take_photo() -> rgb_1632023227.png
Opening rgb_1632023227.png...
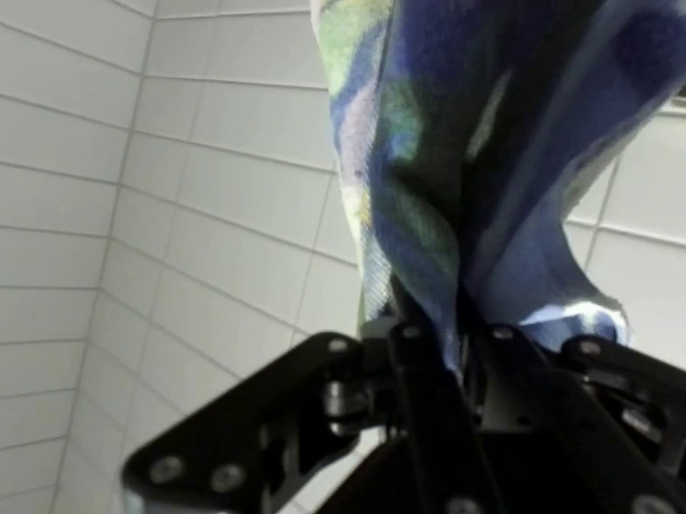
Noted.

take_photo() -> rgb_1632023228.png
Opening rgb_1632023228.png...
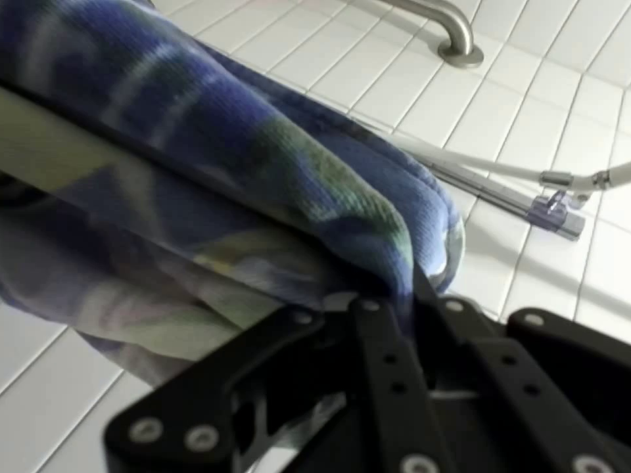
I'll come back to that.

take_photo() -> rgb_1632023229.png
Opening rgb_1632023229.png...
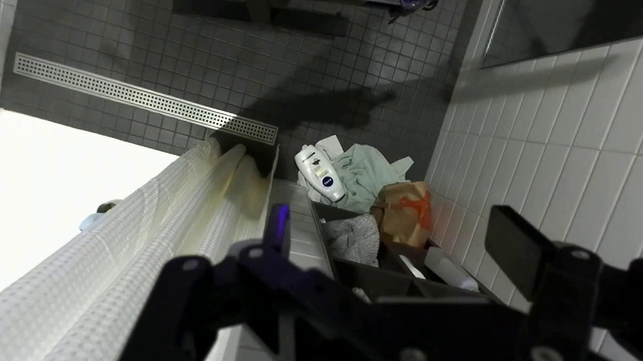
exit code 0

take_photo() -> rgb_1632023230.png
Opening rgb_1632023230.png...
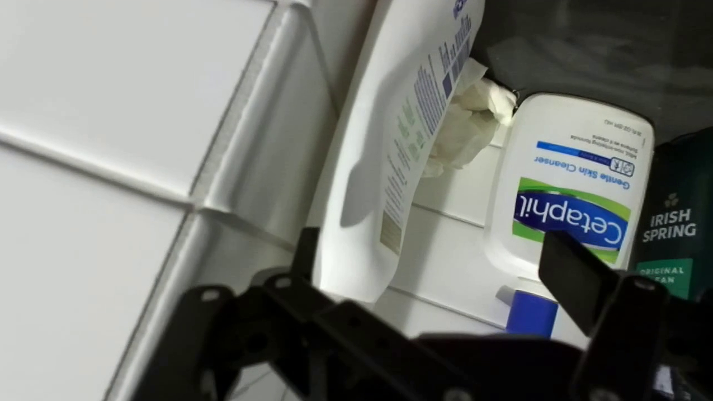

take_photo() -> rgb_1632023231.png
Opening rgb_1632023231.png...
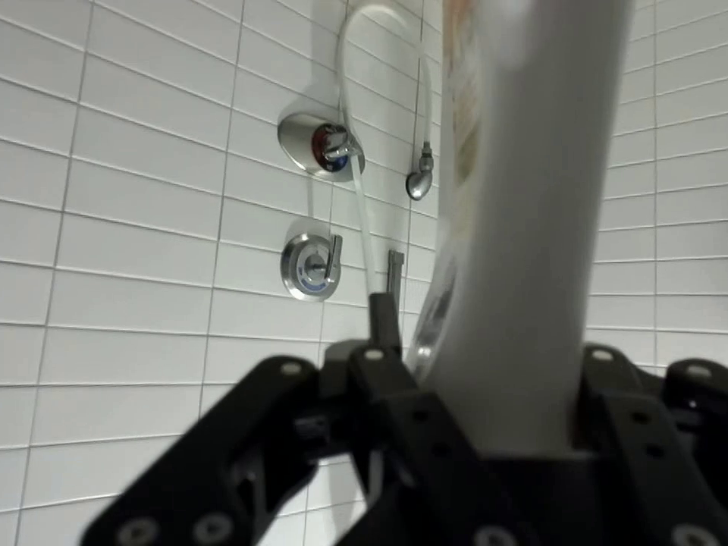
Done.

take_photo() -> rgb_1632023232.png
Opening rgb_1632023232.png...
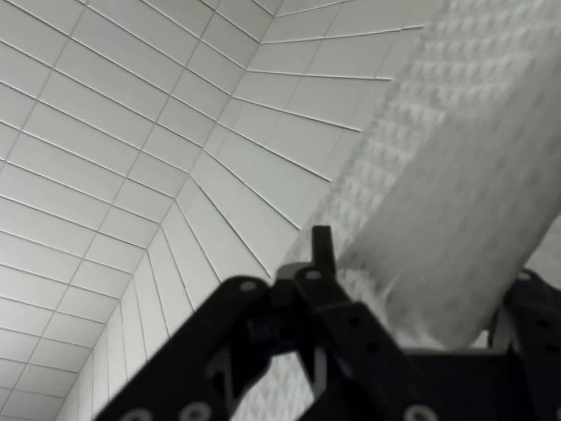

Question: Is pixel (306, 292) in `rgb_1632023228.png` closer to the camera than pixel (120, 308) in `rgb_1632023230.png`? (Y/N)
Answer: N.

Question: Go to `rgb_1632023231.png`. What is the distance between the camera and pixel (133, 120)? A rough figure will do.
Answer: Roughly 79 centimetres.

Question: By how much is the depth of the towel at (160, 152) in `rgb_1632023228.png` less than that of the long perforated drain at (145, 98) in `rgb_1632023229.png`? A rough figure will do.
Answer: 118 centimetres.

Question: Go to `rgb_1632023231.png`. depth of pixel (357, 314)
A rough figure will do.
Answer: Roughly 108 centimetres.

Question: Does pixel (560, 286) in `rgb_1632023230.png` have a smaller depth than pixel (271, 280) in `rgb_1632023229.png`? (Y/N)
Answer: N.

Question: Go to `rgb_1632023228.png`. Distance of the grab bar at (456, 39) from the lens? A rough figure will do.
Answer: Roughly 89 centimetres.

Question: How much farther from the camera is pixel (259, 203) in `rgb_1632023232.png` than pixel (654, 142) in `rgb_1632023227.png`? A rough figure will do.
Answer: 34 centimetres.

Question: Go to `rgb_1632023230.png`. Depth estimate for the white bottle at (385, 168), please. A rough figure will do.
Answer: Roughly 19 centimetres.

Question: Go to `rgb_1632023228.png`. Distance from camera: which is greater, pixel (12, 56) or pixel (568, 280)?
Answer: Pixel (568, 280).

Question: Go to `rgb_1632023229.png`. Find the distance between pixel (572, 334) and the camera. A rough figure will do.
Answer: Roughly 7 centimetres.

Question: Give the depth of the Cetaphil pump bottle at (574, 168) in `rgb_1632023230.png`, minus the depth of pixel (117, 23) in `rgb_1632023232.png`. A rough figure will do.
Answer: -64 centimetres.

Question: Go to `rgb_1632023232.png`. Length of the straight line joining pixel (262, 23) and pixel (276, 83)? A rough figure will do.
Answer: Roughly 28 centimetres.

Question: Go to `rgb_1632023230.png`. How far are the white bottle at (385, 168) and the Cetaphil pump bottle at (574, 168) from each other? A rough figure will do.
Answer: Roughly 16 centimetres.

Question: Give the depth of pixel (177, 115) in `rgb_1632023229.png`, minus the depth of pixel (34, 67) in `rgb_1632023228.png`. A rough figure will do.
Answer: 120 centimetres.

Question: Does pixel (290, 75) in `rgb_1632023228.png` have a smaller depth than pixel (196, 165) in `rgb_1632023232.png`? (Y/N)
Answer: Y.

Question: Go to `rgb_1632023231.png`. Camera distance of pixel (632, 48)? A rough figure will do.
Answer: Roughly 133 centimetres.

